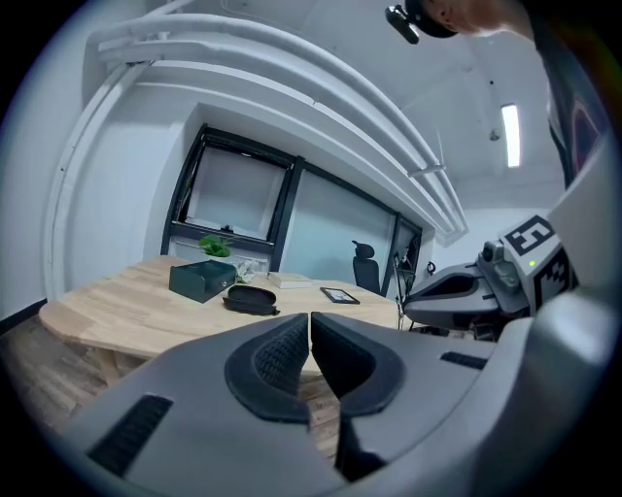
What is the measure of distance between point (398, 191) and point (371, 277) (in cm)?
115.2

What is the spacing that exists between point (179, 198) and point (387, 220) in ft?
8.060

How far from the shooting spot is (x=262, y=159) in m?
1.150

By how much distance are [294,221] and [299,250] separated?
0.292 meters

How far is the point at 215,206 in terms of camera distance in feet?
3.728

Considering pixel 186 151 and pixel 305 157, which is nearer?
pixel 186 151

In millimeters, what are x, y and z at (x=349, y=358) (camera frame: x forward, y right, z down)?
(63, 20, 59)

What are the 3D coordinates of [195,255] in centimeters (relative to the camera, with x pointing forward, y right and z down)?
(100.9, -92.5, 8.7)

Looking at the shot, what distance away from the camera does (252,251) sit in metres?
1.195

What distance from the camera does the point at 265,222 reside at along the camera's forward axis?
1375 millimetres

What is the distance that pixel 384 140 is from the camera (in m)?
1.026

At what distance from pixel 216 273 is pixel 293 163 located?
3.850 ft

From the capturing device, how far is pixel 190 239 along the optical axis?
0.960 meters

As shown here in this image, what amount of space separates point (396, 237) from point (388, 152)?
1.296 meters

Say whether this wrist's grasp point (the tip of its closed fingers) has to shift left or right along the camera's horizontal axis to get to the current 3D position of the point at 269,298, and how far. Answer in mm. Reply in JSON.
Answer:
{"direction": "left", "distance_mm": 154}

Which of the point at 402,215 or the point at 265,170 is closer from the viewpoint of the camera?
the point at 265,170

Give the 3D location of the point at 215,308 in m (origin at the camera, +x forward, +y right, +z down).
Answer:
(0.367, -0.279, 0.186)

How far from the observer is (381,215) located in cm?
197.1

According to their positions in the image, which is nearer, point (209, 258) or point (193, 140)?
point (209, 258)

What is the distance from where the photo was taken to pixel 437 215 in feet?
7.184

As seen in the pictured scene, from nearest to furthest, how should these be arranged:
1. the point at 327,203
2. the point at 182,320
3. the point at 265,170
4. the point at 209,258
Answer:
the point at 182,320, the point at 209,258, the point at 265,170, the point at 327,203

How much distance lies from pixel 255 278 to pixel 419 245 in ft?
9.791

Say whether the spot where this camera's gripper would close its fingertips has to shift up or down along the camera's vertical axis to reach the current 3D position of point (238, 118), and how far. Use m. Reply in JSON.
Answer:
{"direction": "up", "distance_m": 0.989}

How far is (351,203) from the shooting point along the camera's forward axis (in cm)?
168.5

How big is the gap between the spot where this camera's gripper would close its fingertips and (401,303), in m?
0.107

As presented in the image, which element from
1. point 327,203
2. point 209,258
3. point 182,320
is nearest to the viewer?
point 182,320

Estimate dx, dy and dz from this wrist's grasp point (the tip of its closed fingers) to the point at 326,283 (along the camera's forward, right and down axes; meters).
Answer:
(0.885, 0.102, 0.218)
